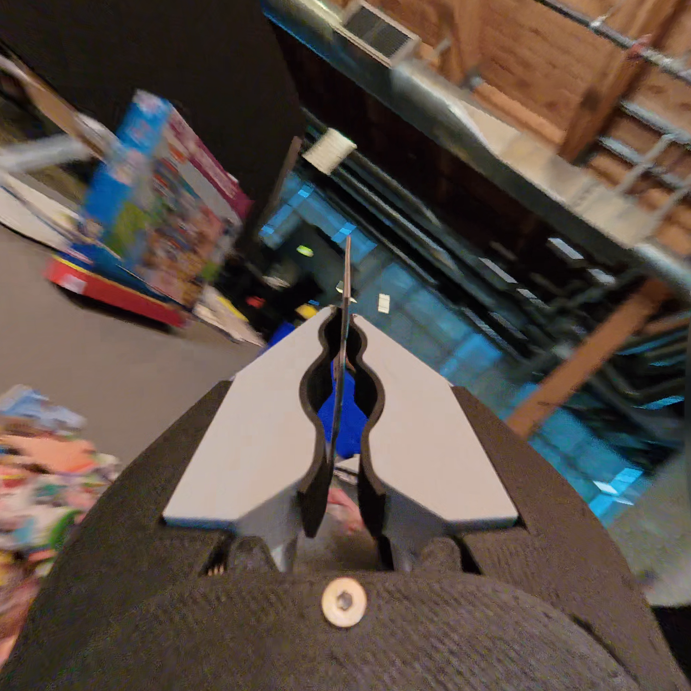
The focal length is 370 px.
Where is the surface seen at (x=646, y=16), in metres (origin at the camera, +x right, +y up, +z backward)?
(1.539, 1.679, -1.893)

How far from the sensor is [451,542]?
0.06 metres

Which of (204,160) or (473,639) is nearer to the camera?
(473,639)

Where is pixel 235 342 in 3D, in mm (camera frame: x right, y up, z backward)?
(-223, 6, -756)

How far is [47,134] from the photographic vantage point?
13.036 feet

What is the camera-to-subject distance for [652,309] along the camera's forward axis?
2.82 m

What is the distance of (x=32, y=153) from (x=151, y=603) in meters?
0.56

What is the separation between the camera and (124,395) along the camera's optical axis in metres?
0.32

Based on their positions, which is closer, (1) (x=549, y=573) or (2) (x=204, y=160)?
(1) (x=549, y=573)

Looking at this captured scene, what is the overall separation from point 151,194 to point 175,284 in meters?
0.12

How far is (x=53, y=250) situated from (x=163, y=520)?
504 mm

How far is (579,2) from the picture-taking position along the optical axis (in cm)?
238.3

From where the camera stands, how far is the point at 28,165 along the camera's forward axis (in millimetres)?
433

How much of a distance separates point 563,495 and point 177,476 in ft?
0.24

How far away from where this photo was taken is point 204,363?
0.53 meters

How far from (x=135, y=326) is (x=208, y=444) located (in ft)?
1.42

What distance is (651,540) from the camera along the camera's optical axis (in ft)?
9.55

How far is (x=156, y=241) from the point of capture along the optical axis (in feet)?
1.40

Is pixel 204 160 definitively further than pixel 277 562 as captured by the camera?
Yes

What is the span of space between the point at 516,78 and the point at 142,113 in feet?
12.50

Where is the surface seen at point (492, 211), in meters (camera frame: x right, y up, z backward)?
(1.749, 1.593, -4.400)
